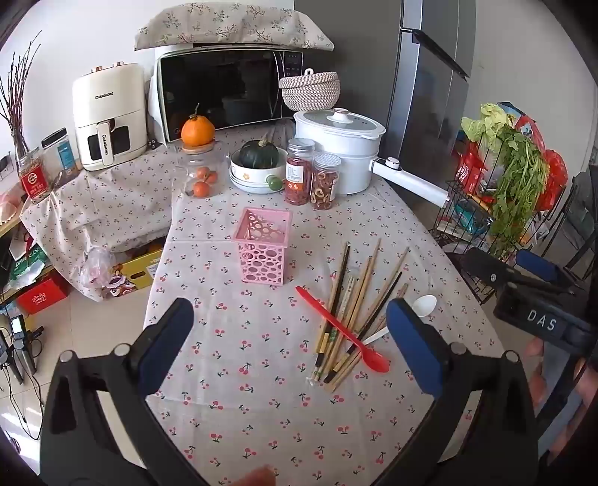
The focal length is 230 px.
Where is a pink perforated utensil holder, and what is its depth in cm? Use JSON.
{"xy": [262, 231], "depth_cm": 38.0}
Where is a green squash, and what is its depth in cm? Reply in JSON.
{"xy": [258, 154], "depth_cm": 52.0}
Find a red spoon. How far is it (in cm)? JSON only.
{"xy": [374, 360], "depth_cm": 26.8}
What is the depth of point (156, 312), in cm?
30.5
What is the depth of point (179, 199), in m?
0.534
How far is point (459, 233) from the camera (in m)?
0.516
